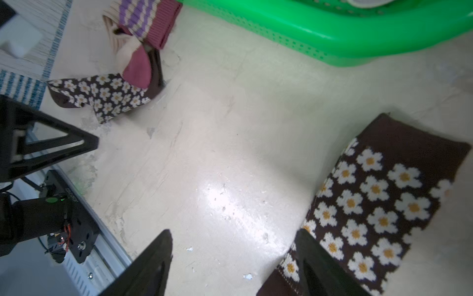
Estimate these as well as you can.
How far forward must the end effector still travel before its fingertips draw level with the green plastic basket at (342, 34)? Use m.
about 0.036m
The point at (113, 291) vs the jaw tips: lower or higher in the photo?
lower
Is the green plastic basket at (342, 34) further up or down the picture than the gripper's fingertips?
up
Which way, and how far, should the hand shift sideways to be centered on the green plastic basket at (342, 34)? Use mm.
54mm right
